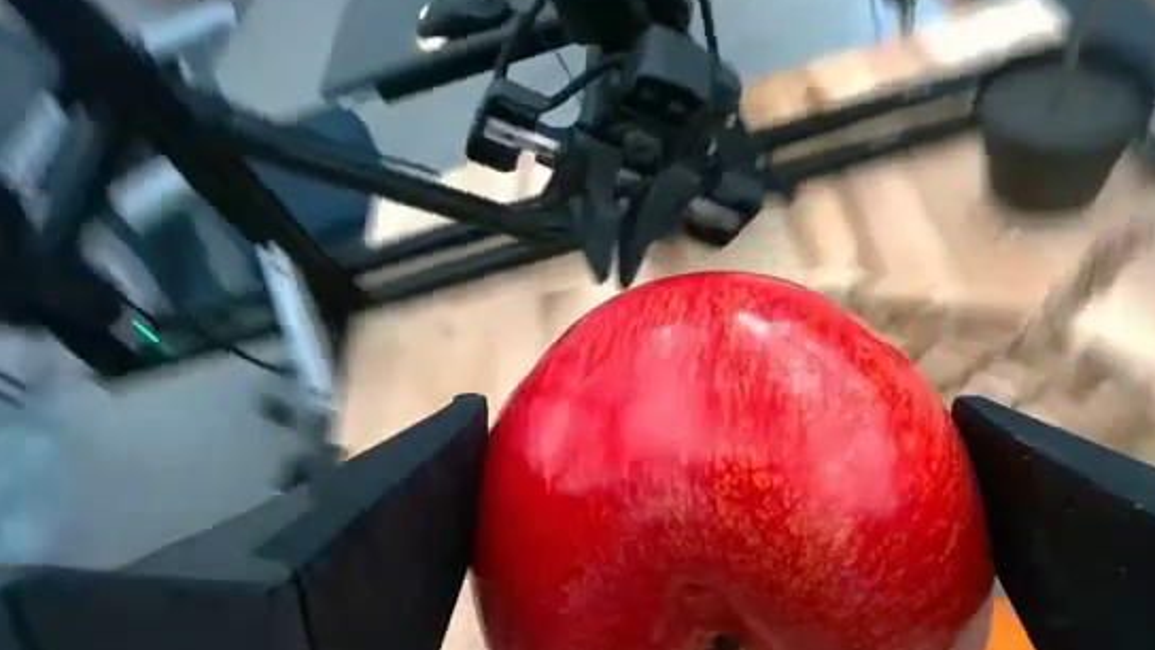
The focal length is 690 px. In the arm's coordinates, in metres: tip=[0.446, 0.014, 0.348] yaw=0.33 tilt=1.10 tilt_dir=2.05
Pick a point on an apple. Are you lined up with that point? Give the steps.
Apple: pixel (735, 532)
Spot straight below the gripper: (731, 419)
Gap right in the image ≈ 0.003 m
Gap up in the image ≈ -0.026 m
Image right, in the arm's axes = (cos(yaw), sin(yaw)) = (cos(0.33), sin(0.33)) = (0.946, 0.324)
Image up, in the arm's axes = (-sin(yaw), cos(yaw)) = (-0.324, 0.946)
Move = gap right * image right + gap up * image up = 0.003 * (0.946, 0.324) + (-0.026) * (-0.324, 0.946) = (0.011, -0.024) m
Goal = tip + move = (0.446, 0.014) + (0.011, -0.024) = (0.457, -0.010) m
Length of the move = sqrt(0.011^2 + (-0.024)^2) = 0.026 m
Lined up (within 0.02 m)? 0.026 >= 0.02, so no
